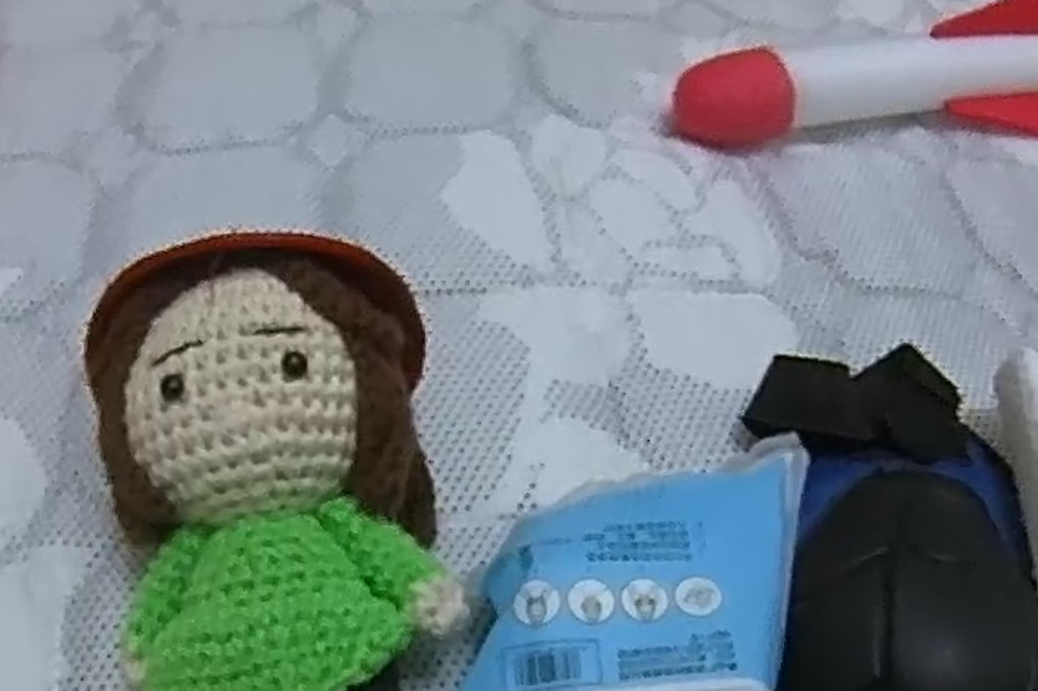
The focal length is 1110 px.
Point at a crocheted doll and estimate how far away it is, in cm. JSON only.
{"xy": [254, 372], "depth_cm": 22.1}
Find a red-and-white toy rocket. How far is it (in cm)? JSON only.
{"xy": [992, 65], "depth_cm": 34.9}
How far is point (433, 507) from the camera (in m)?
0.26
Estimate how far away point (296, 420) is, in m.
0.22
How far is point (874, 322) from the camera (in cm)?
31.3
